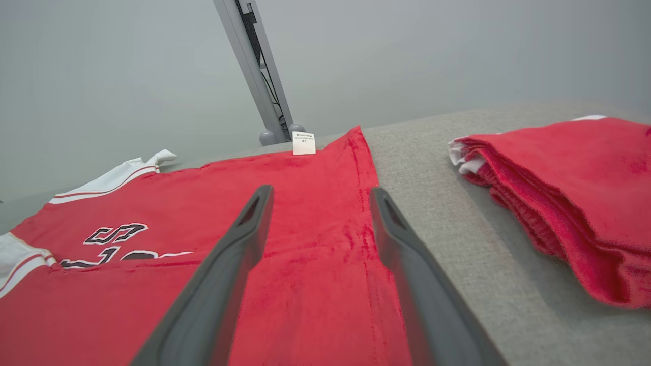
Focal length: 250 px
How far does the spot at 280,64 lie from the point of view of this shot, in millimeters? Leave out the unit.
527

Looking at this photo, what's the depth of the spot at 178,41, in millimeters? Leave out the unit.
490

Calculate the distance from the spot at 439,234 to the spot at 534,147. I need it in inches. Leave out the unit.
3.3

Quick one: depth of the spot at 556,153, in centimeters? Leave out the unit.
15.6

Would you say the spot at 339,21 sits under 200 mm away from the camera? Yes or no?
No.

